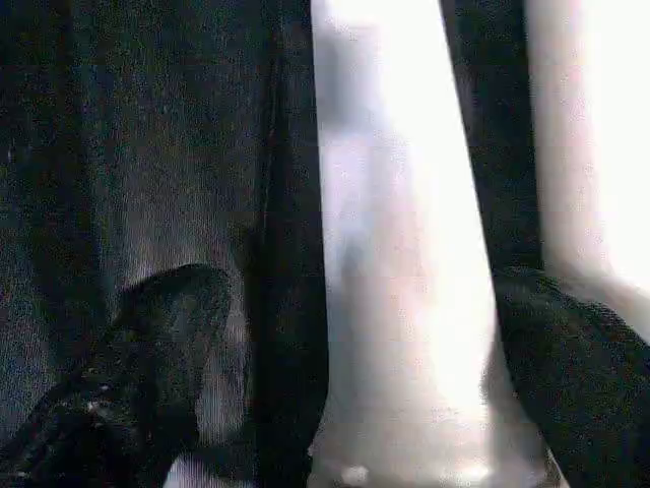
line length point [467, 380] to point [44, 59] (cm): 15
point [44, 59] camera distance (cm): 12
point [467, 380]/point [488, 36] farther from lens: point [488, 36]
3D dist point [261, 54] to point [460, 73] (cm): 6
camera range to point [261, 54] (cm): 12
